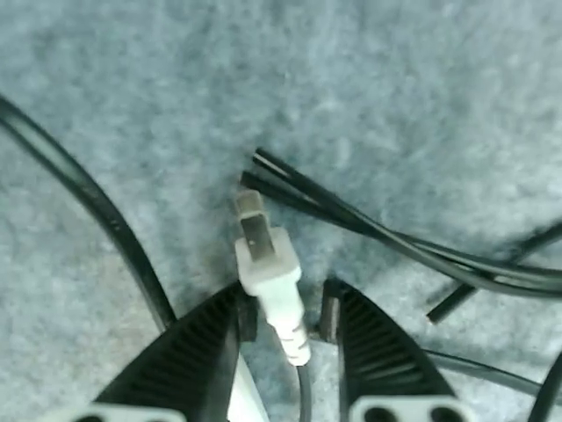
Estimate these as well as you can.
For this image, determine the depth of the point at (204, 200). Measure in cm.
10.5 cm.
For this image, determine the depth of the point at (342, 96). Measure in cm.
9.9 cm.
For this image, determine the depth of the point at (410, 134). Measure in cm.
10.5 cm.
For this image, determine the depth of the point at (336, 121). Measure in cm.
10.2 cm.
For this image, determine the depth of the point at (21, 214). Measure in cm.
10.2 cm.
For this image, determine the depth of the point at (408, 128). Measure in cm.
10.4 cm.
